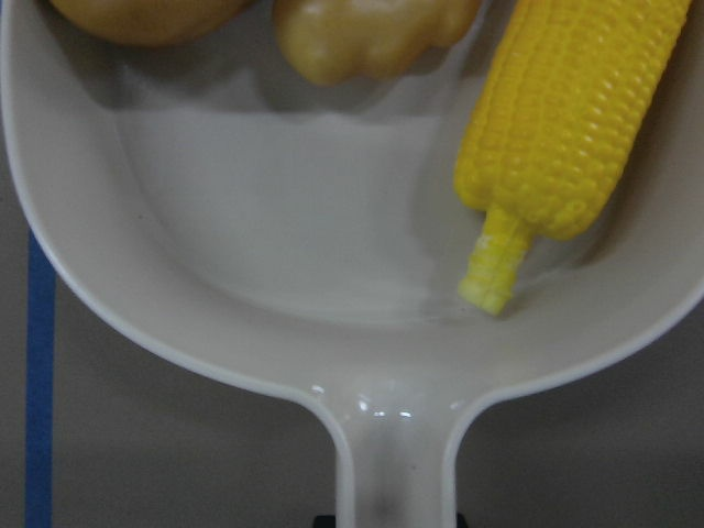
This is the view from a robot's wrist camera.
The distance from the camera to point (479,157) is 156 mm.
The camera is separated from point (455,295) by 189 mm.
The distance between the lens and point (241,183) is 186 mm.
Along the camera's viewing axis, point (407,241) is 189 mm out.
